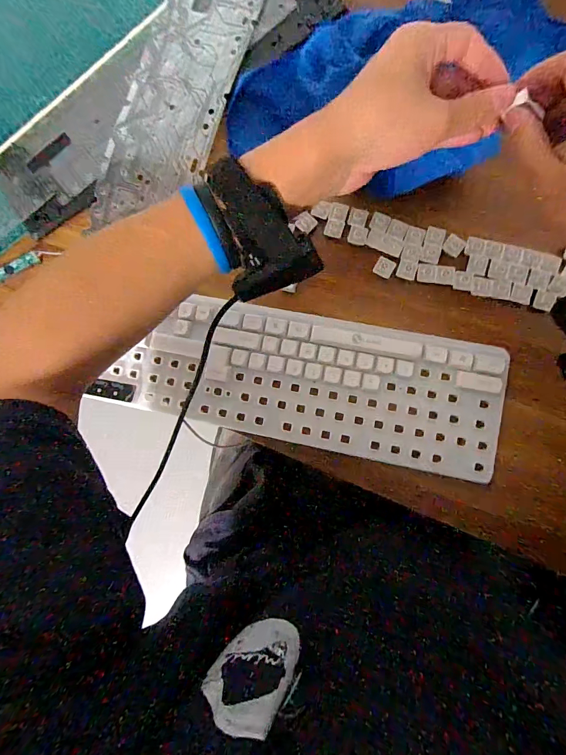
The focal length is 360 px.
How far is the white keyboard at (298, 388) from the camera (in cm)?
35.7
